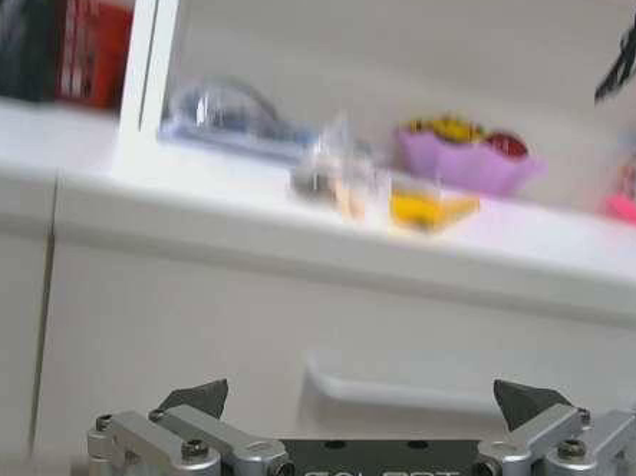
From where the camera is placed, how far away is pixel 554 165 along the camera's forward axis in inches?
34.63

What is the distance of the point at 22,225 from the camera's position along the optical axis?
285 millimetres

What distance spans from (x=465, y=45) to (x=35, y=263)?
0.689 metres

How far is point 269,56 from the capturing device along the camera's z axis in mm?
765

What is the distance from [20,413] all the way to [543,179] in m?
0.805

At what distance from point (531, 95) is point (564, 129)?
0.264 feet

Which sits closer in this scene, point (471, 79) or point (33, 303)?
point (33, 303)

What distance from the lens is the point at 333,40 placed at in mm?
775

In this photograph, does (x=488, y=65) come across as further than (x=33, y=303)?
Yes

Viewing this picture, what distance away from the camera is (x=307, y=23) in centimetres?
76.1

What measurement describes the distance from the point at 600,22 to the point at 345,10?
38.8 cm

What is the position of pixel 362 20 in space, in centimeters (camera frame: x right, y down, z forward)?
(6.1, -29.6, 77.4)

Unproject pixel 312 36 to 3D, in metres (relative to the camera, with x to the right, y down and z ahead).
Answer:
(-0.007, -0.271, 0.767)

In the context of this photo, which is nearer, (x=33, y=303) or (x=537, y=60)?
(x=33, y=303)

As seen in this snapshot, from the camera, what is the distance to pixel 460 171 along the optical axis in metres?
0.701

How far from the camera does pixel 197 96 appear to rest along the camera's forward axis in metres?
0.592

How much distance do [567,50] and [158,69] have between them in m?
0.602

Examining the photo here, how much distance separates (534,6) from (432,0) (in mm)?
156

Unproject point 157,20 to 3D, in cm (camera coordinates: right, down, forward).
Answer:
(-15.8, -21.5, 56.8)

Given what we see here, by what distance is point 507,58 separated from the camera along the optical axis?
82.2 cm

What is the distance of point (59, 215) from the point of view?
28.5 centimetres
